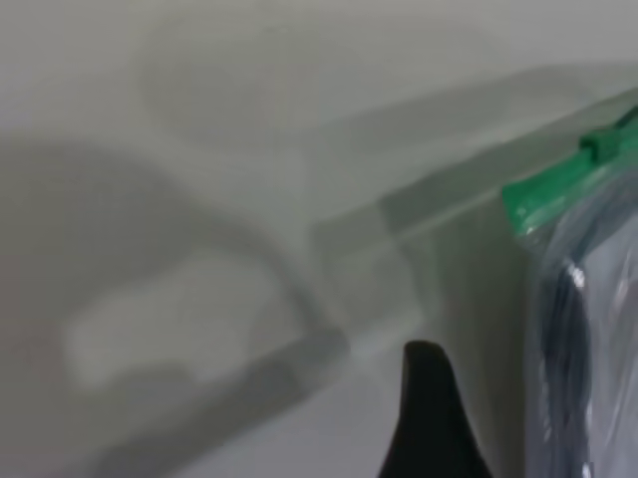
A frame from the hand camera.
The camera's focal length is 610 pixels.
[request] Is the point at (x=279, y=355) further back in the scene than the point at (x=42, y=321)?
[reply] Yes.
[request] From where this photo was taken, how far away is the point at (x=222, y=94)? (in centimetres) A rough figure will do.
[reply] 14 cm.
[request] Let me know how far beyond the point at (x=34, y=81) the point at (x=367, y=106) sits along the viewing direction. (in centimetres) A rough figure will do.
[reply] 4 cm.
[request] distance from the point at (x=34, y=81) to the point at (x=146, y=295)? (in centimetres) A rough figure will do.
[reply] 4 cm.
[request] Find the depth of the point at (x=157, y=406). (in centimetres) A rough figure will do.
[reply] 12 cm.
